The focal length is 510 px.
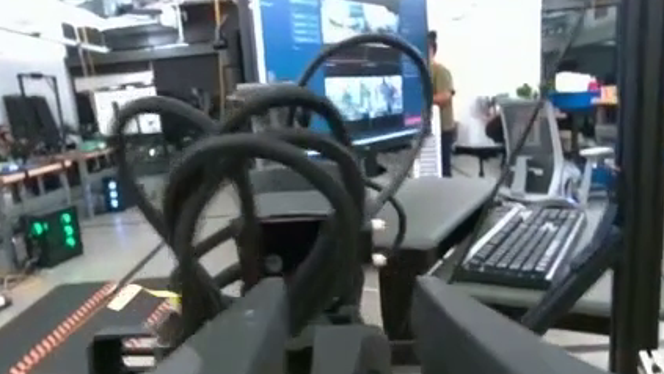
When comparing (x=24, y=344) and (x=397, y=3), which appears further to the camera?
(x=24, y=344)

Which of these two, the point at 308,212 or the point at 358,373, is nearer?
the point at 358,373

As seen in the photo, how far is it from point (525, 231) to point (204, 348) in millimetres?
1039

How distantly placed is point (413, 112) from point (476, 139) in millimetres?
4328

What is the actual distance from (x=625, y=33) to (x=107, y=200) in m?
6.611

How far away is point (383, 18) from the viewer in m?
1.247

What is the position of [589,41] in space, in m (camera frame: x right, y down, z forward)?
(2.807, -1.580, 5.839)

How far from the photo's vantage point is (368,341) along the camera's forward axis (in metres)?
0.197

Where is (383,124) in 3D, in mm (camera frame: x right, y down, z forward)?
(123, -149, 1265)

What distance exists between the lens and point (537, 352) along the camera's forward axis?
0.233ft

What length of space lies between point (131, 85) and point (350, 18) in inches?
216.68

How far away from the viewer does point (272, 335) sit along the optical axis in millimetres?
84

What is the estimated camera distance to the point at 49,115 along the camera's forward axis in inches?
215.69

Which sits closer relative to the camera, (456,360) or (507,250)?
(456,360)

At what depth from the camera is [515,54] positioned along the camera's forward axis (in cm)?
590.9

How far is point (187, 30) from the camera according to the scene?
19.967ft

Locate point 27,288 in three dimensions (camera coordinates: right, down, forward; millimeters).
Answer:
(-2495, 826, 3944)

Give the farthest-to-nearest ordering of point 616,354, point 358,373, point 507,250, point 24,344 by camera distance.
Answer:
point 24,344 → point 507,250 → point 616,354 → point 358,373

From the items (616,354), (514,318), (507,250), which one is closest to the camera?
(616,354)

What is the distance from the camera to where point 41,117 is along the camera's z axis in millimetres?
5378

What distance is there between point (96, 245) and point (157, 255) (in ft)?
2.994

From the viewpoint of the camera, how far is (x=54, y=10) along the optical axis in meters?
5.651

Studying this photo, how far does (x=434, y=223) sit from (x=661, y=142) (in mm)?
508
